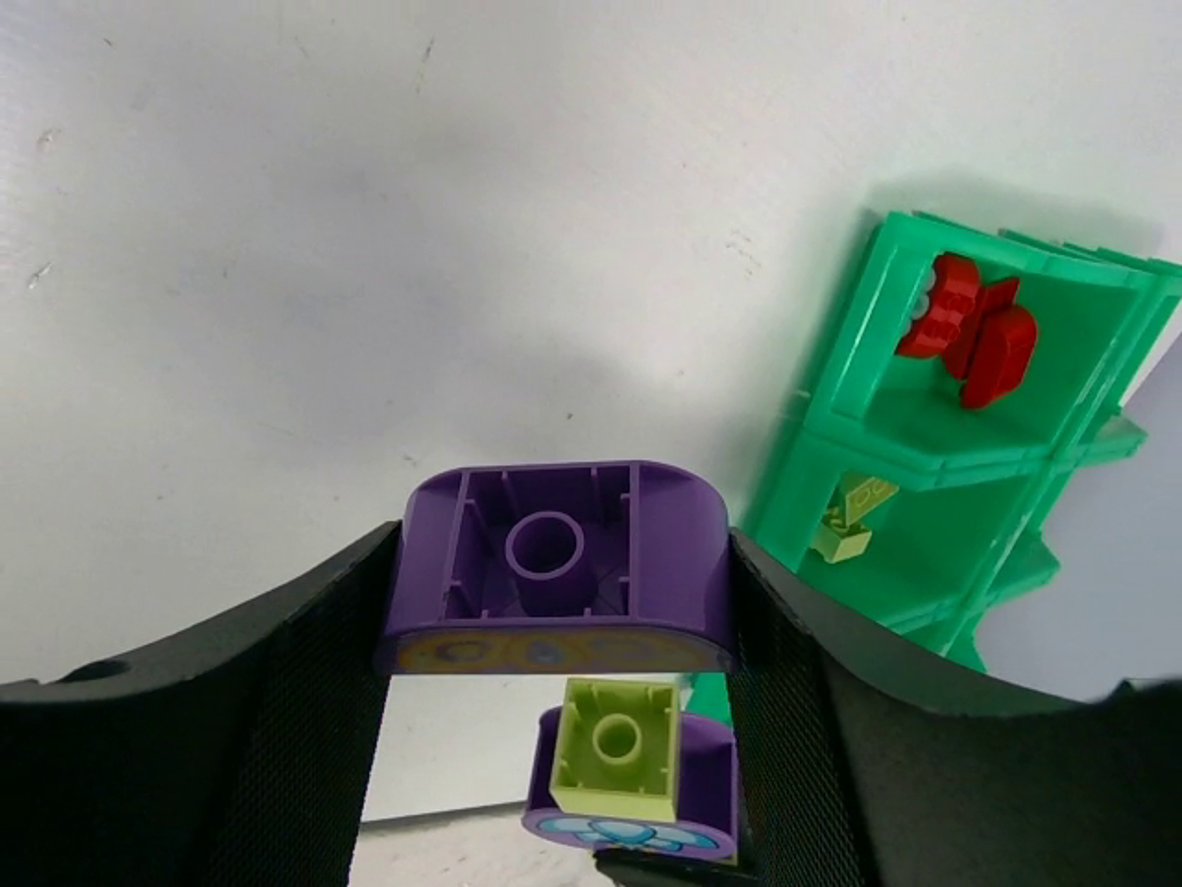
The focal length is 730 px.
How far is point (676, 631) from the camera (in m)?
0.11
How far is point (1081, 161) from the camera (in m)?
0.45
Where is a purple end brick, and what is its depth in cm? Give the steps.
Pixel: (588, 564)
Edge pixels: (396, 567), (724, 567)
Apparent span = 724 - 396 = 328 px
True span: about 5.4 cm
Distance = focal length * true span / apparent span = 730 * 5.4 / 328 = 12.0 cm
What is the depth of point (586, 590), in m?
0.12
